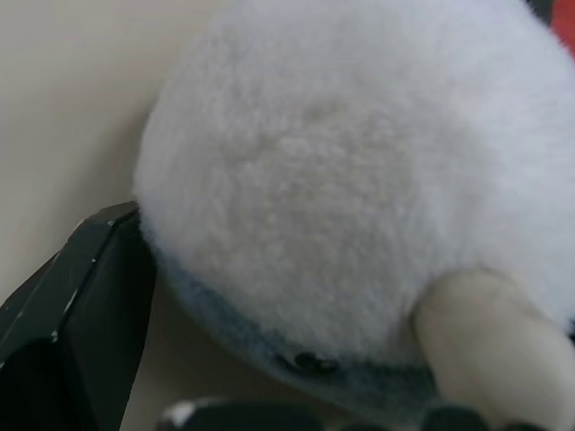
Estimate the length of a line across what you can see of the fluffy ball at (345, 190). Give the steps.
Actual size ≈ 7.0 cm
Endpoints: (176, 289), (571, 59)
Size in the image = sqrt((571 - 176)^2 + (289 - 59)^2) = 457 px
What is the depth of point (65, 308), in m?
0.062
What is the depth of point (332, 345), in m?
0.060
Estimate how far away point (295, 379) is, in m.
0.071
